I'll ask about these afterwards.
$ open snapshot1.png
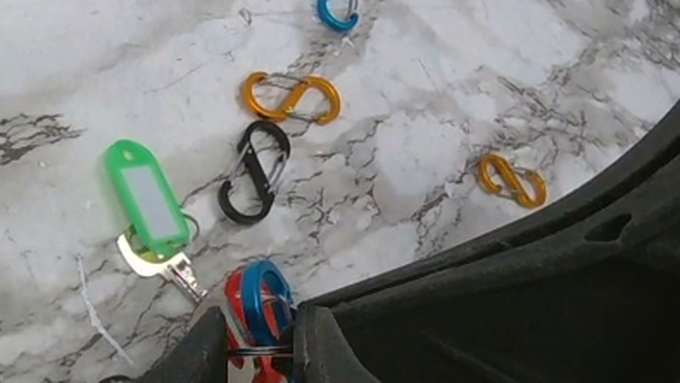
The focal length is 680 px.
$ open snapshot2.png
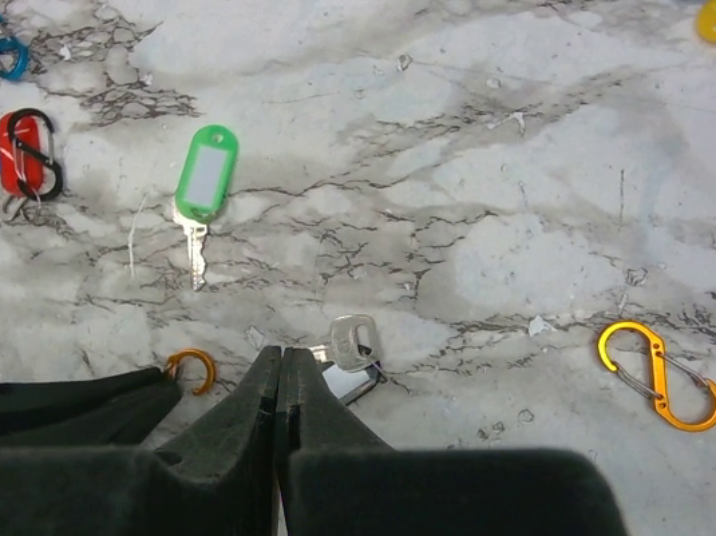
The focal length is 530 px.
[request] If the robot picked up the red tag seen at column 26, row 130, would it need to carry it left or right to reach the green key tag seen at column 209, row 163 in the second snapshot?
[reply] Right.
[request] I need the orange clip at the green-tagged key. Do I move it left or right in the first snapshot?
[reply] Left.
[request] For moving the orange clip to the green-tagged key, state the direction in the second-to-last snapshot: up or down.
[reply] Down.
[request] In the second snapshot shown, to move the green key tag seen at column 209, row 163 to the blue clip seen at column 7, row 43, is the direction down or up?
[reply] Up.
